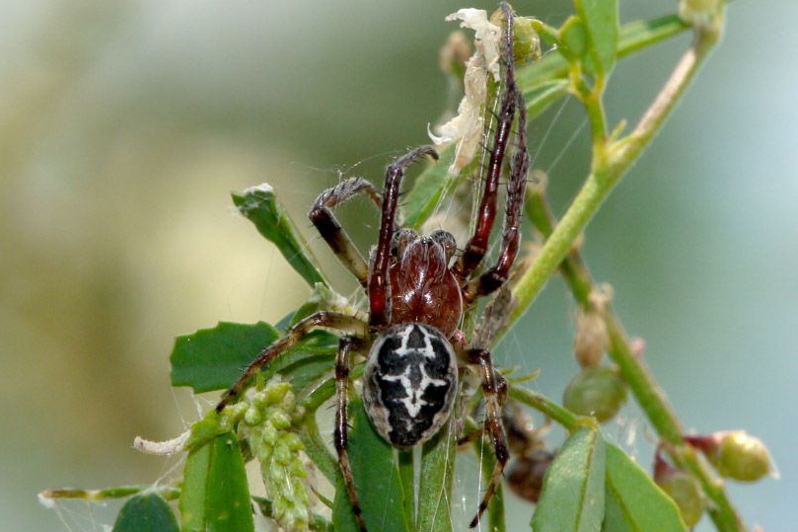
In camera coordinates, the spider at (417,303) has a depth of 7.3 cm.
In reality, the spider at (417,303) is 1.1 cm wide.
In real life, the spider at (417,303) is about 2.4 cm long.
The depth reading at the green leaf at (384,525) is 5.5 cm.
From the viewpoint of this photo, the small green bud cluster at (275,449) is 5.4 cm away.
